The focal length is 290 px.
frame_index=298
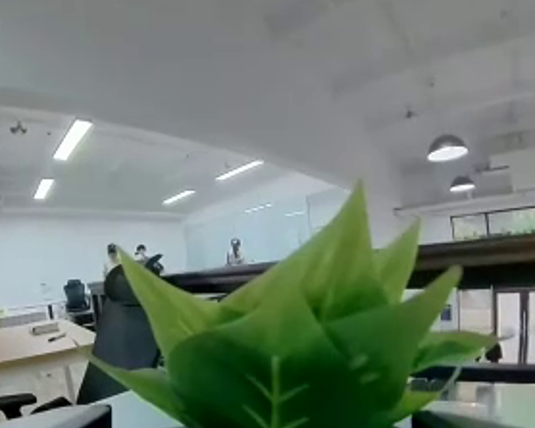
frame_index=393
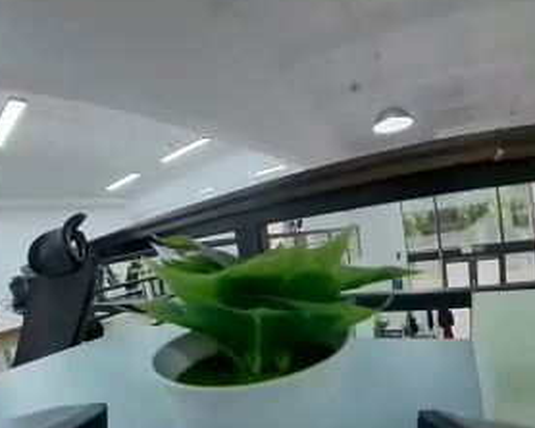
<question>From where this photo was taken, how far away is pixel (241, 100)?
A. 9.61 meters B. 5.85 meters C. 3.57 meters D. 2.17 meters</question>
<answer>C</answer>
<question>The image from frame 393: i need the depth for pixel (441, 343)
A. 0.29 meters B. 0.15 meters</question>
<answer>A</answer>
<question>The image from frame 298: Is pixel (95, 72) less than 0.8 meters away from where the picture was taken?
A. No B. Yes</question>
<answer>A</answer>
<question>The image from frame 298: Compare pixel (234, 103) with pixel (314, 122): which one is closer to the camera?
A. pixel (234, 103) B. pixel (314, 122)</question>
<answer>A</answer>
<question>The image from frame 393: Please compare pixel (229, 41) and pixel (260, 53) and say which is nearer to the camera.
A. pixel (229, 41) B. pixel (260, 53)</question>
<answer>A</answer>
